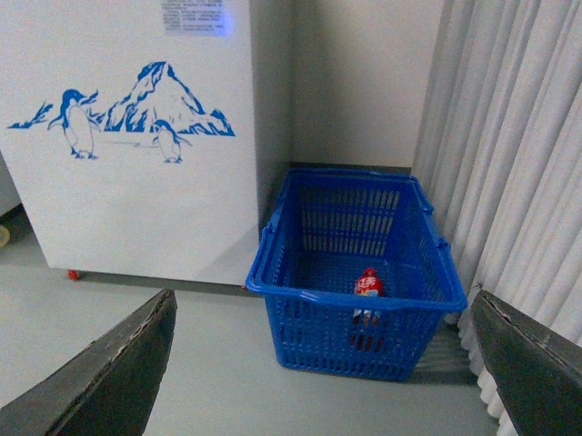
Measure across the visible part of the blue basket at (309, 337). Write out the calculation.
True span: about 33.0 cm
Opposite edges: (253, 260), (461, 285)
Apparent span = sqrt((461 - 253)^2 + (285 - 260)^2) = 209 px
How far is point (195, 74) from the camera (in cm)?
59.6
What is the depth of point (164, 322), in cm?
9.1
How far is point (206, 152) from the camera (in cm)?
67.0
